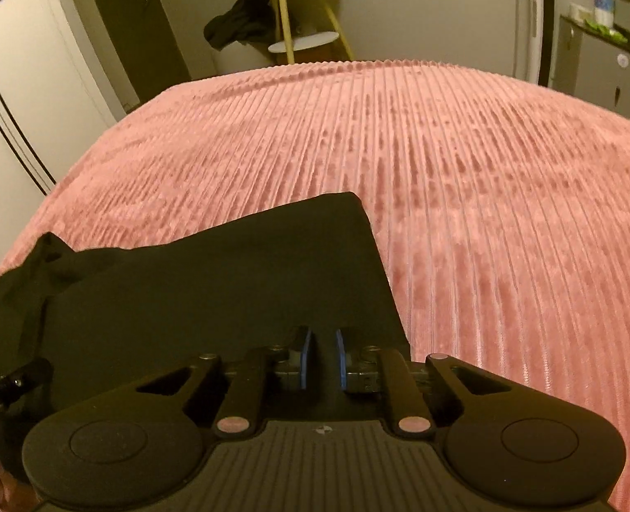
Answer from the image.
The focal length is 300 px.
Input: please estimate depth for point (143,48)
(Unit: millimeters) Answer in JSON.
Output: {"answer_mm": 2044}
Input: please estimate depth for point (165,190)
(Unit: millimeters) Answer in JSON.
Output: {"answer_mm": 284}
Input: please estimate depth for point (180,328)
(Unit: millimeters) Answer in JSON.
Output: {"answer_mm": 157}
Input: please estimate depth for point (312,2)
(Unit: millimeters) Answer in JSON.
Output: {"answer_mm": 1363}
